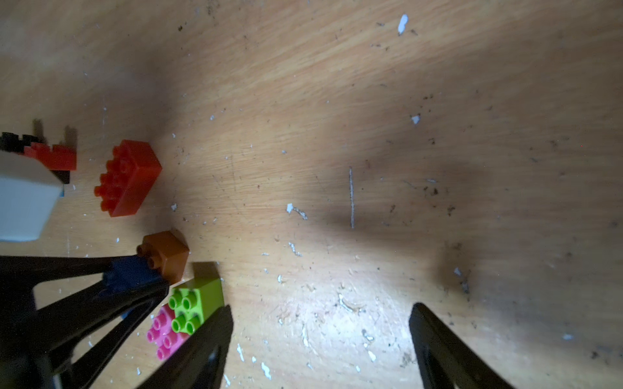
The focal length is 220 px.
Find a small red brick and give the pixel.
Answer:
(53, 156)

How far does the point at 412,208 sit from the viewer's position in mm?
113

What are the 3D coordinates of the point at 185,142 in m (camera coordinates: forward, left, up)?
(0.181, 0.107, 0.039)

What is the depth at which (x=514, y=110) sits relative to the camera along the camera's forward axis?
0.310 ft

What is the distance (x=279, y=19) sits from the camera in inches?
5.50

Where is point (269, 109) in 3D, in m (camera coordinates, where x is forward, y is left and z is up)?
(0.146, 0.030, 0.052)

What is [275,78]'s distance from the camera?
14.3cm

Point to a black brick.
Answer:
(10, 141)

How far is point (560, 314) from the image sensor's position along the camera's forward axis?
9.1cm

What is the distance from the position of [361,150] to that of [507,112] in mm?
65

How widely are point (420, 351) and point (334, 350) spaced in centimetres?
6.1

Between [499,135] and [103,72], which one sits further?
[103,72]

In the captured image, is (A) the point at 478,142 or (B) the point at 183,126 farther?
(B) the point at 183,126

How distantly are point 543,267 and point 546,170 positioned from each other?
1.52 inches

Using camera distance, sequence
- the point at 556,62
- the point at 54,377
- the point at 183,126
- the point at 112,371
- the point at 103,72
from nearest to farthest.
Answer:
1. the point at 556,62
2. the point at 54,377
3. the point at 183,126
4. the point at 103,72
5. the point at 112,371

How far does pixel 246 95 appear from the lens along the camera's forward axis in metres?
0.153

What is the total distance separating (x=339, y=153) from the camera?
0.127m

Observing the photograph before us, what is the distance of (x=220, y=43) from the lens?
0.161 meters

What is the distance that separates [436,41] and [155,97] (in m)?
0.220
